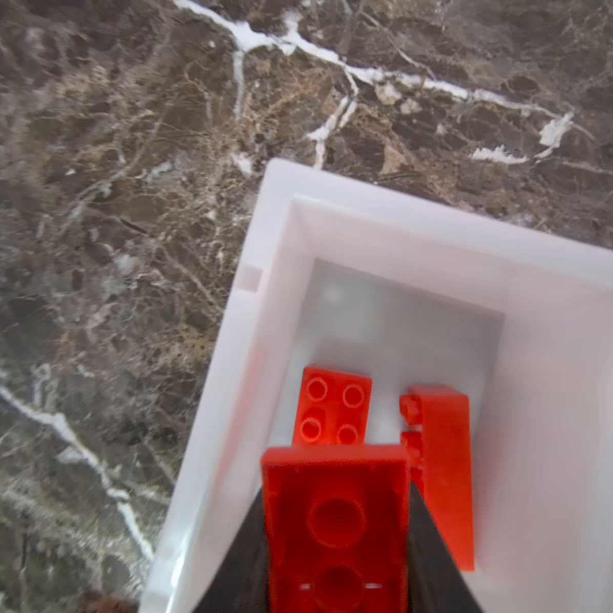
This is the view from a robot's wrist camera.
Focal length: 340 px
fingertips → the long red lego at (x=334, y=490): 2.6 centimeters.
